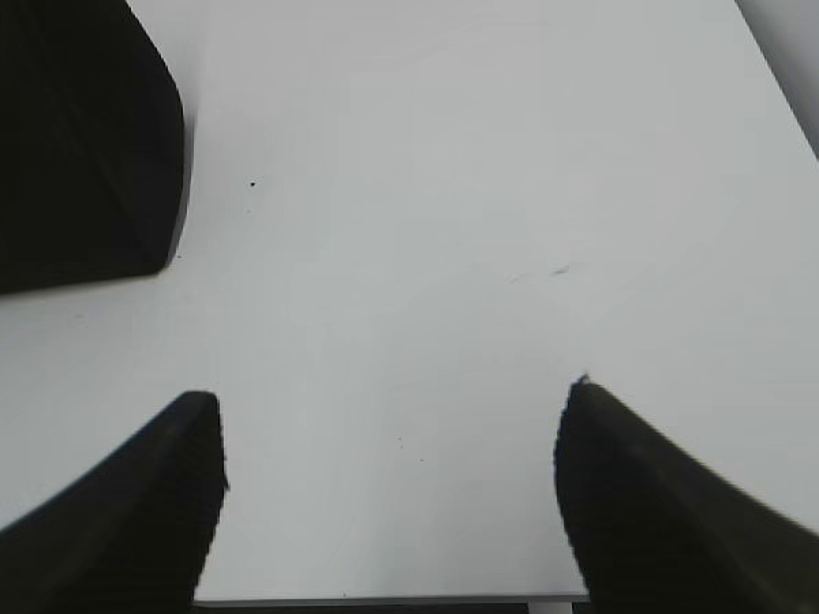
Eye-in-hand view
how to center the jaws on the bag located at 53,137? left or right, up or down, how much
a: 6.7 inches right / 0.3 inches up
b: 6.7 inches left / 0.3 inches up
b
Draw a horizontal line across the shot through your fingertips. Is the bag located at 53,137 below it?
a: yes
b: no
b
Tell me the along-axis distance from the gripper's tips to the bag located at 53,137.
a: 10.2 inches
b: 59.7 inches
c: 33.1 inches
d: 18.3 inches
a
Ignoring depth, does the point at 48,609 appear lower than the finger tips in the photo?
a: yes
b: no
a
